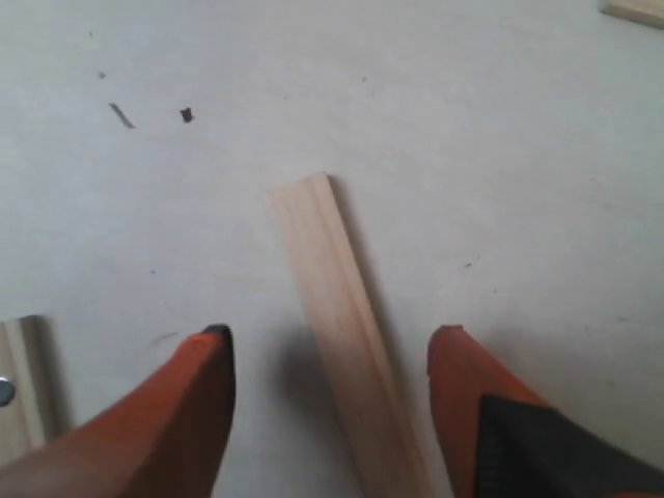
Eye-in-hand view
<question>At what distance from the camera does pixel [224, 138] appear? (in inches)</question>
<answer>about 5.6 inches</answer>
<question>Quick one: depth of pixel [641, 101]? (in inches)</question>
<answer>about 5.8 inches</answer>
<question>I'd like to know the distance between pixel [641, 101] and pixel [499, 338]. (in inches)</question>
<answer>about 3.1 inches</answer>
<question>Report the point-to-point distance between pixel [395, 205] and pixel [94, 47]. (in inches)</question>
<answer>about 3.7 inches</answer>
